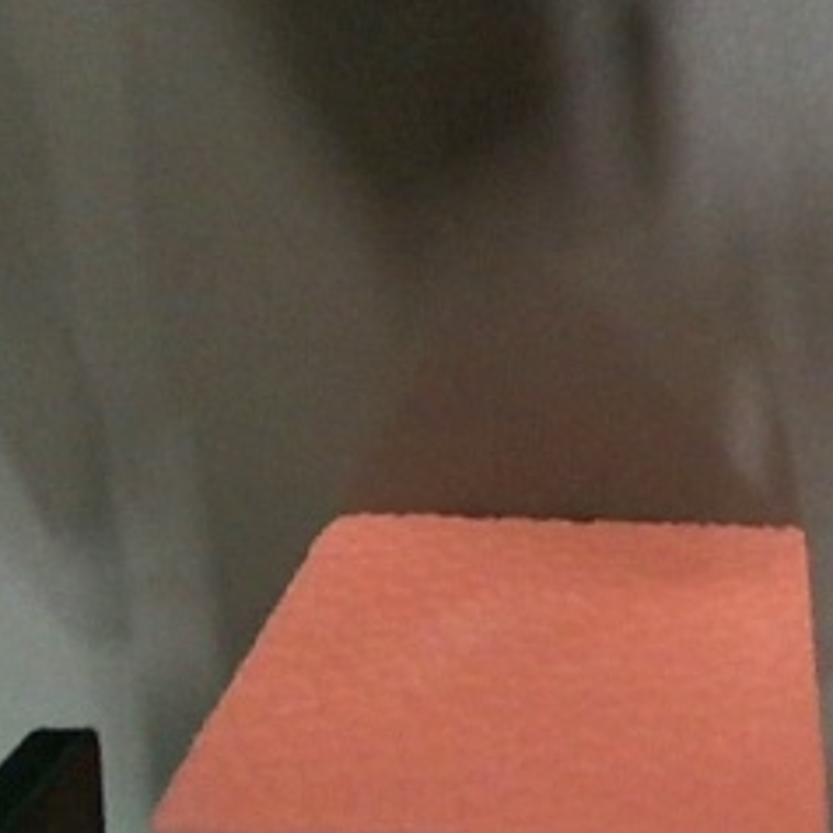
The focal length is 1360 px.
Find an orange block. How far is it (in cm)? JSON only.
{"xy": [491, 827], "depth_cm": 11.0}
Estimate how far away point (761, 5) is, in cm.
14.2
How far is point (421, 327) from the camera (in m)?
0.158
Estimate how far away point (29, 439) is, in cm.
16.8
